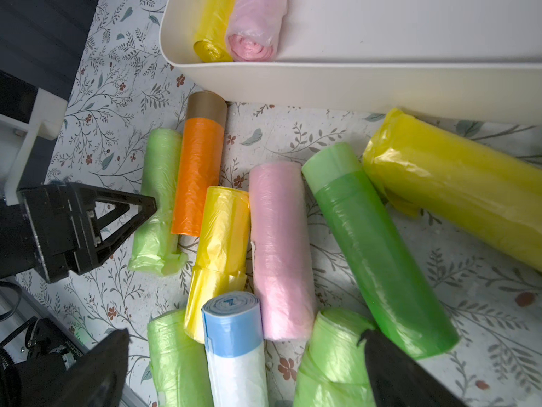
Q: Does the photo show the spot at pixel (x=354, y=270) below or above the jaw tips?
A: Above.
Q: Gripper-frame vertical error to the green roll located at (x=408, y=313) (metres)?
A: Down by 0.036 metres.
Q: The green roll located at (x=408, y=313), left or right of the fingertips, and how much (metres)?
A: Right by 0.101 metres.
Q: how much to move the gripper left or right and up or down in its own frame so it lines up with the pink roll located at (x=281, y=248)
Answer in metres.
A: Right by 0.025 metres and down by 0.023 metres.
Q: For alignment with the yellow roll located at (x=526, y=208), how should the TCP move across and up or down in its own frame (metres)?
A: Right by 0.154 metres and up by 0.028 metres.
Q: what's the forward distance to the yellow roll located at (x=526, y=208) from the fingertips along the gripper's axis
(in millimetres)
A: 57 millimetres.
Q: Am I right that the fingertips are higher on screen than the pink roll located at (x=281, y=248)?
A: No.
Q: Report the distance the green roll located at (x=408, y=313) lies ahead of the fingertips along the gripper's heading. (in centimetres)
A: 4.6 centimetres.
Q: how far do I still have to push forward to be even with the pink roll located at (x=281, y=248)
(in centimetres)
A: 9.3 centimetres.
